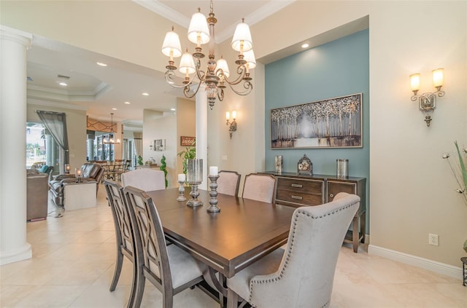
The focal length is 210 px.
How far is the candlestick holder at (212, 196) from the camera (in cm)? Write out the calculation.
Edge pixels: (213, 175), (213, 213)
True size ≈ 33.3 cm
Size in the image = 213 - 175 = 38 px
Distance from the camera = focal length * true size / size in the image = 210 * 33.3 / 38 = 184.0 cm
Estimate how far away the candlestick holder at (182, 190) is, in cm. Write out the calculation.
Edge pixels: (181, 181), (181, 201)
True size ≈ 22.5 cm
Size in the image = 201 - 181 = 20 px
Distance from the camera = focal length * true size / size in the image = 210 * 22.5 / 20 = 236.2 cm
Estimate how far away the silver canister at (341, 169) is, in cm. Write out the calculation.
Edge pixels: (342, 158), (342, 178)
True size ≈ 26.8 cm
Size in the image = 178 - 158 = 20 px
Distance from the camera = focal length * true size / size in the image = 210 * 26.8 / 20 = 281.4 cm
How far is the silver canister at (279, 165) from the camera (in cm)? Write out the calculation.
Edge pixels: (279, 154), (279, 173)
True size ≈ 31.8 cm
Size in the image = 173 - 154 = 19 px
Distance from the camera = focal length * true size / size in the image = 210 * 31.8 / 19 = 351.5 cm
